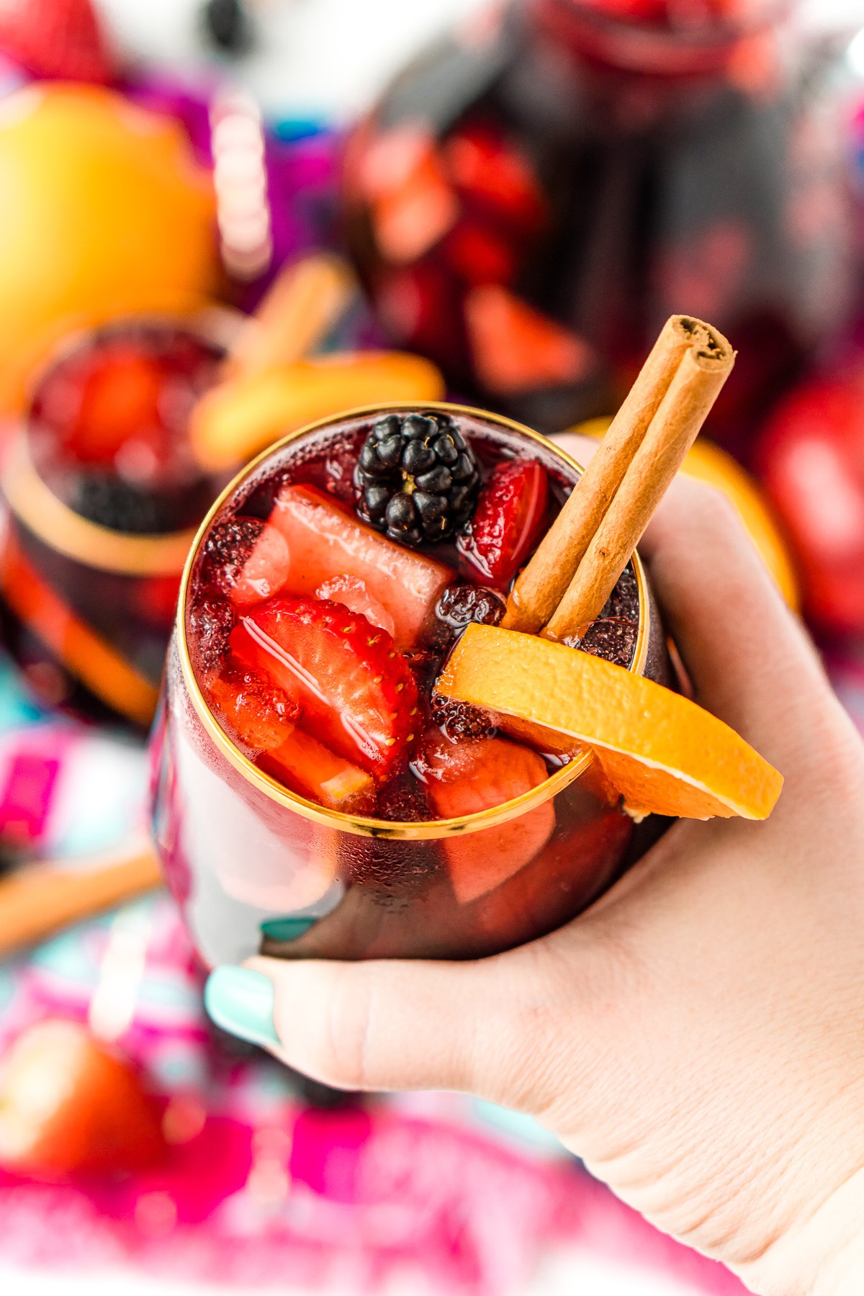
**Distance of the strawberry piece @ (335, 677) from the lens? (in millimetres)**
~259 mm

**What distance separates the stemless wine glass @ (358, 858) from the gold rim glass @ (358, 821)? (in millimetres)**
~11 mm

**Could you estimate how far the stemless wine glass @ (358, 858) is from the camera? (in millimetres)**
~260 mm

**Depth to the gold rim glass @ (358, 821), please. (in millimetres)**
~251 mm

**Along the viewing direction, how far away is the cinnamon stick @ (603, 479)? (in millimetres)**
~256 mm

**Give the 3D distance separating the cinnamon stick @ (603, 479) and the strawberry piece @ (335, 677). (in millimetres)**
~48 mm

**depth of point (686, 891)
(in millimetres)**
~290 mm

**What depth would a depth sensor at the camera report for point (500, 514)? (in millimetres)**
~280 mm

